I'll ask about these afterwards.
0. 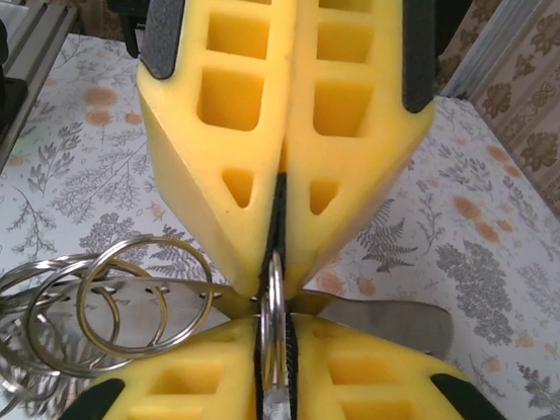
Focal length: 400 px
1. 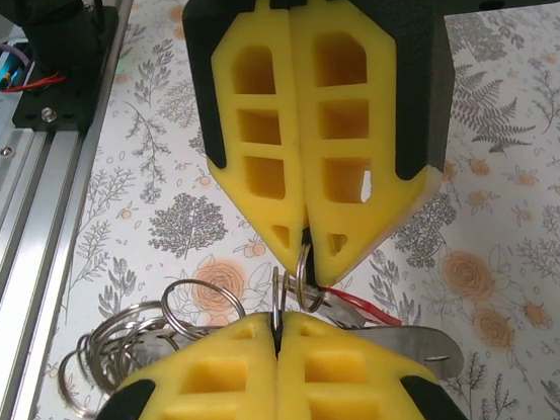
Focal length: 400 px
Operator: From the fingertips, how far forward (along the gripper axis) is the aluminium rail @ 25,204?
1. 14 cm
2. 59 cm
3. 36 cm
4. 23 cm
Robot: 4
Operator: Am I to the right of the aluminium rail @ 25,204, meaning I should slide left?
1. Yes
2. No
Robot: 1
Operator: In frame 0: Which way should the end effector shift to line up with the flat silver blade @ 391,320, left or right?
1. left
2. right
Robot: 2
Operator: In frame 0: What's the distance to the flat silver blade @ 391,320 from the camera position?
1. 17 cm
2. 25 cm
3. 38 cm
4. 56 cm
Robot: 3
